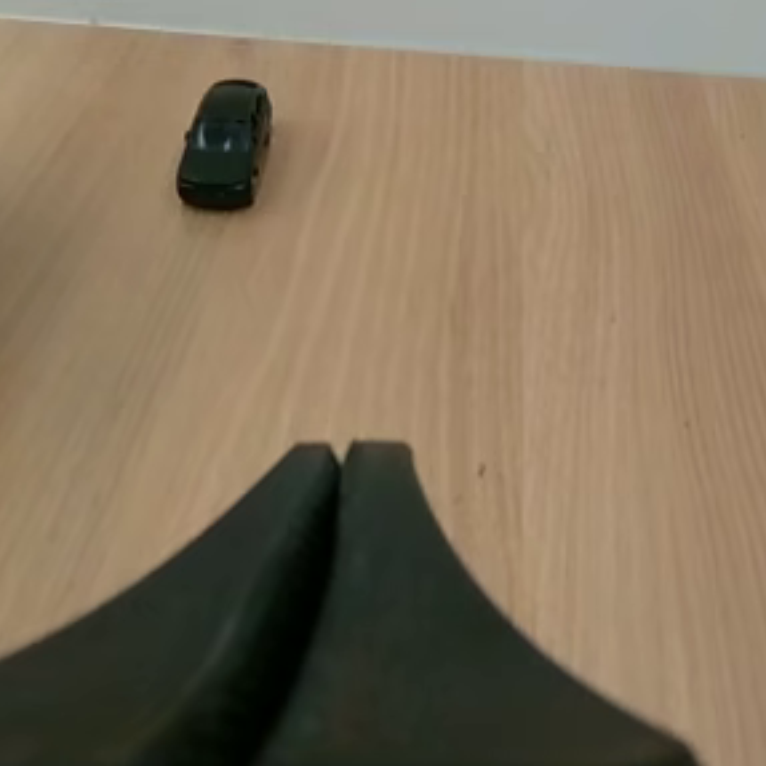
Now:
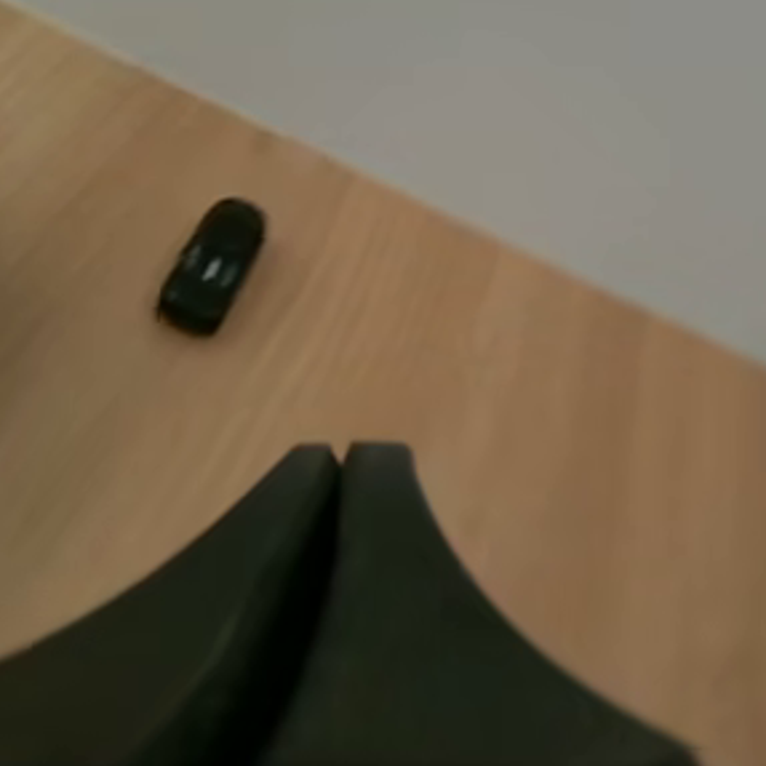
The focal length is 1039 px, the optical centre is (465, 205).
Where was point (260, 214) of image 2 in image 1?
[254, 87]
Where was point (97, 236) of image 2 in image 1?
[99, 161]
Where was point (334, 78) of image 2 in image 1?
out of view
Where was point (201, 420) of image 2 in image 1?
[264, 275]
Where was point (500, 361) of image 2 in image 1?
[560, 149]
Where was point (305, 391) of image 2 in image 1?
[366, 224]
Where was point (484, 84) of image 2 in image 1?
out of view
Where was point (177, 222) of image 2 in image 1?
[178, 129]
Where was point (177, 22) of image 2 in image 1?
out of view
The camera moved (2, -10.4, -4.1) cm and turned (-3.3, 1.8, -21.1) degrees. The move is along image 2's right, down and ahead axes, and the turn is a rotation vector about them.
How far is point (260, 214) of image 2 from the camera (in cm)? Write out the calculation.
Same point in image 1: (254, 87)
Lens distortion: small
Corrected for the turn = (254, 87) rotated by (3.3, -1.8, 21.1) degrees = (287, -49)
Disparity in y = -49 - 214 = -263 px
Pixels from centre = -49 - 205 = -254 px
Depth = (focal length * move down - pixels from centre * move ahead) / disparity = (1039 * (-10.4) - (-254) * (-4.1)) / (-263) = (-10805.6 - 1041.4) / (-263) = -11847 / (-263) = 45.0 cm
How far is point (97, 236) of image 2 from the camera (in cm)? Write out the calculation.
Same point in image 1: (99, 161)
Lens distortion: small
Corrected for the turn = (99, 161) rotated by (3.3, -1.8, 21.1) degrees = (112, -36)
Disparity in y = -36 - 236 = -272 px
Pixels from centre = -36 - 205 = -241 px
Depth = (focal length * move down - pixels from centre * move ahead) / disparity = (1039 * (-10.4) - (-241) * (-4.1)) / (-272) = (-10805.6 - 988.1) / (-272) = -11793.7 / (-272) = 43.4 cm
